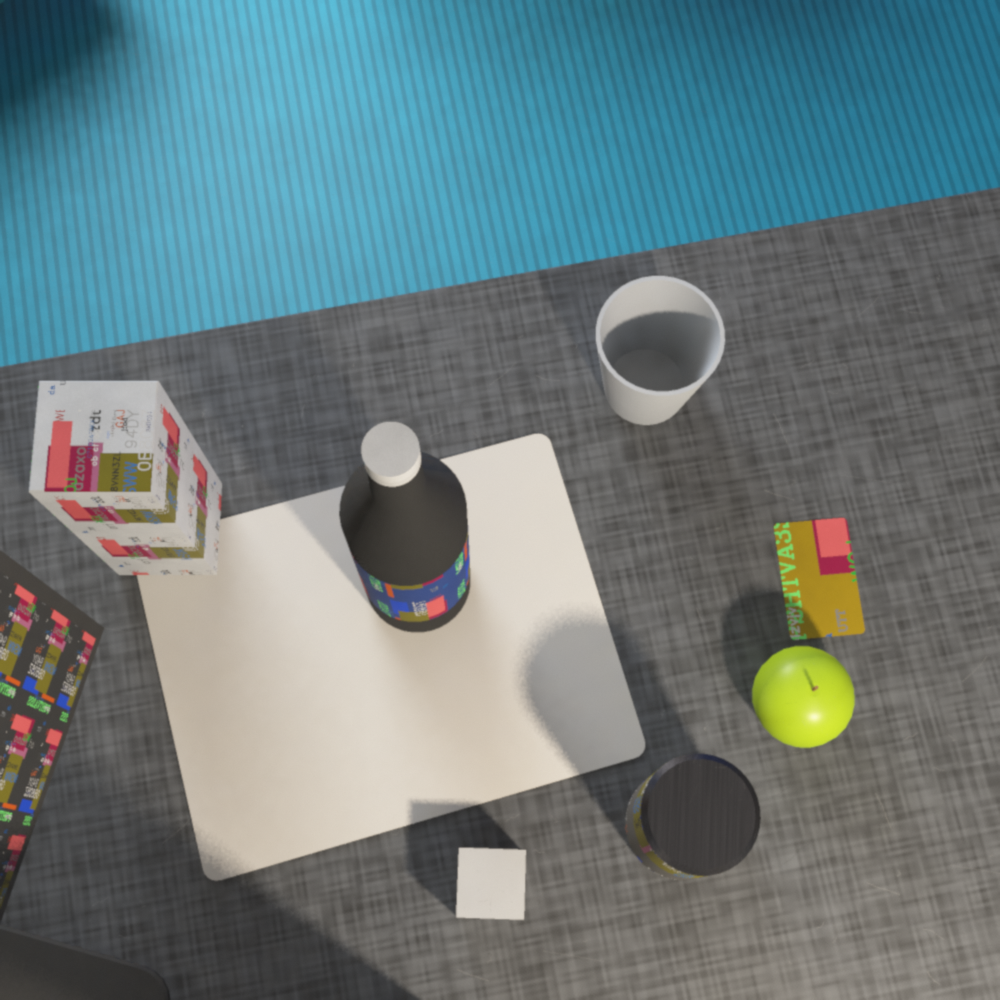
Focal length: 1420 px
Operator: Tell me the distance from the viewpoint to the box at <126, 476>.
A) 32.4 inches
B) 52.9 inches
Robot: A) 32.4 inches
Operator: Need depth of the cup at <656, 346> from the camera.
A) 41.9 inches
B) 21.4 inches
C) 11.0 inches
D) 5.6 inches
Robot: A) 41.9 inches
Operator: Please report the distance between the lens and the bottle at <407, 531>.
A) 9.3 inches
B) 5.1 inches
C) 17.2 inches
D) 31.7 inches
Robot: D) 31.7 inches
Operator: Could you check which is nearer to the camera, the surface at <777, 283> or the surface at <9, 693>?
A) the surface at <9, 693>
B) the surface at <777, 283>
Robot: A) the surface at <9, 693>
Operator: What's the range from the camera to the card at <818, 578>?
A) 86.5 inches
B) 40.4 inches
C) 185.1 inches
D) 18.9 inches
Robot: B) 40.4 inches
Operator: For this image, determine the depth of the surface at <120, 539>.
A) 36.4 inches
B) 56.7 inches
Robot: A) 36.4 inches
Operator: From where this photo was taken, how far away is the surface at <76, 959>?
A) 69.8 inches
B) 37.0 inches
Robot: B) 37.0 inches
